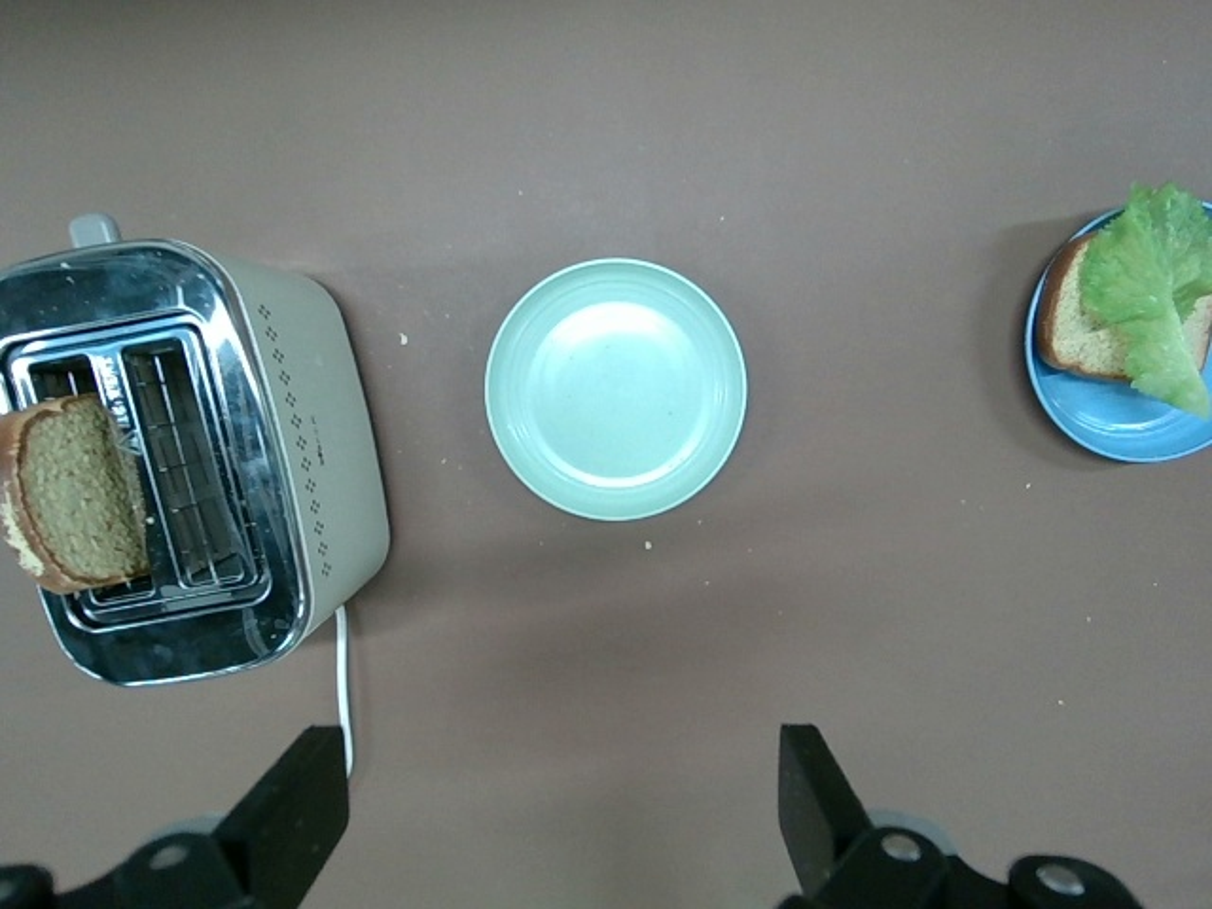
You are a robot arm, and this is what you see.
Ignore everything else; how wide is the mint-green plate near <616, 389> in centimetres? Reply in plain English.
20.0 centimeters wide.
What distance is the mint-green plate near <616, 389> from the camera at in centimetres? Reply in plain English.
Depth: 57.6 centimeters.
Give the 3D distance separating the mint-green plate near <616, 389> and the toaster near <305, 455>. (in centimetres) Reply in plain English.
~23.7 centimeters
